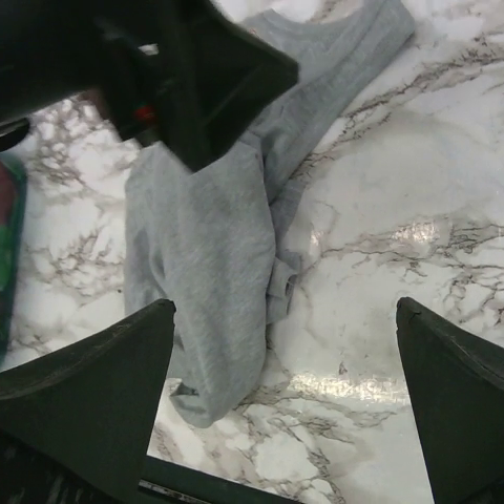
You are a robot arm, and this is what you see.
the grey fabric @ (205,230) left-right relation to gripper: Left.
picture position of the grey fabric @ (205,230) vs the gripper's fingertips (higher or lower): Higher.
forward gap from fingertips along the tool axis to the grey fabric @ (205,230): 13 centimetres.
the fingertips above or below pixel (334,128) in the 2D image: Below.
